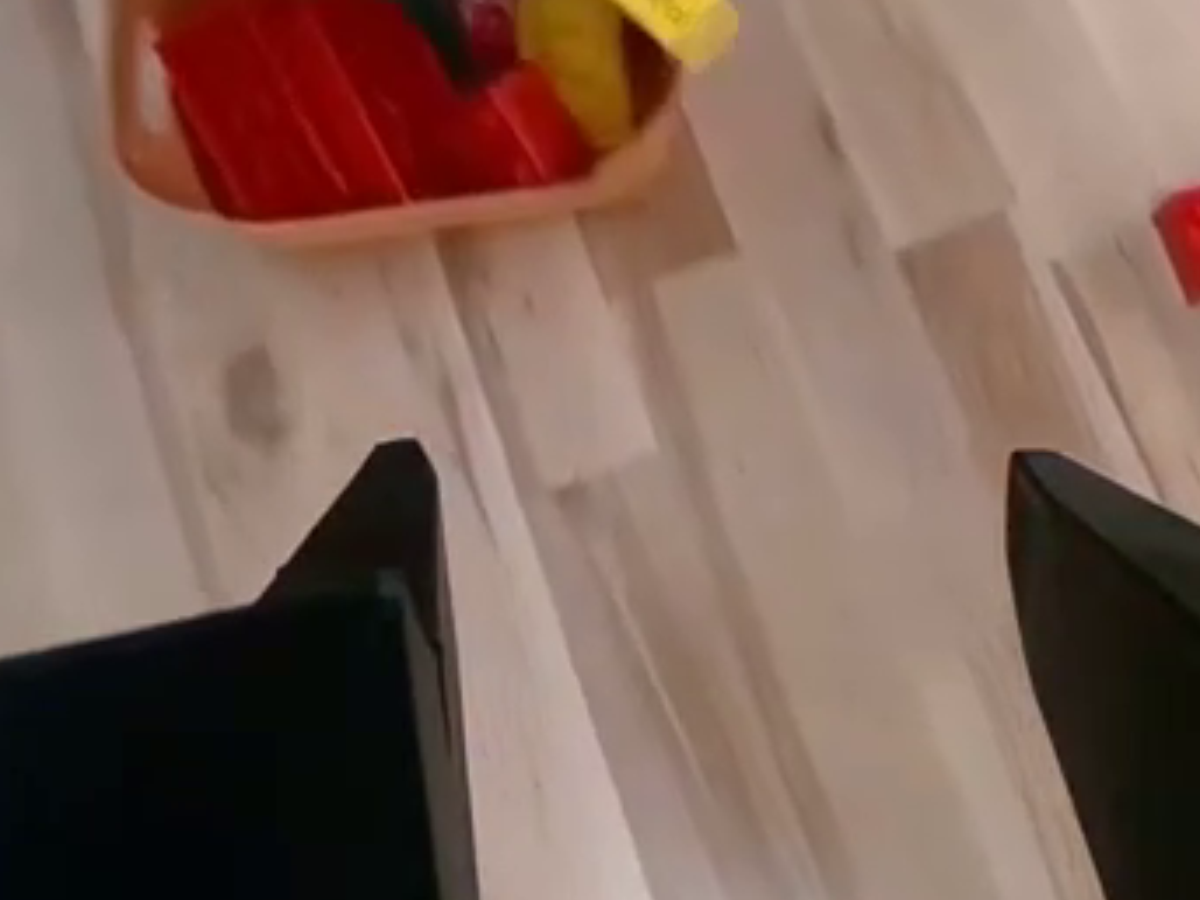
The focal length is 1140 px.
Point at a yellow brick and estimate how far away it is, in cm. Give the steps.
Position in the image: (579, 47)
Edges: (530, 63), (624, 50)
Size in the image = √((624 − 530)² + (63 − 50)²) = 95 px
True size ≈ 2.8 cm
Depth = focal length × true size ÷ size in the image = 1140 × 2.8 ÷ 95 = 33.6 cm
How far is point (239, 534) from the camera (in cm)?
32.8
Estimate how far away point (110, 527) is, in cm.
32.8
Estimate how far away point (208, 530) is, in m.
0.328
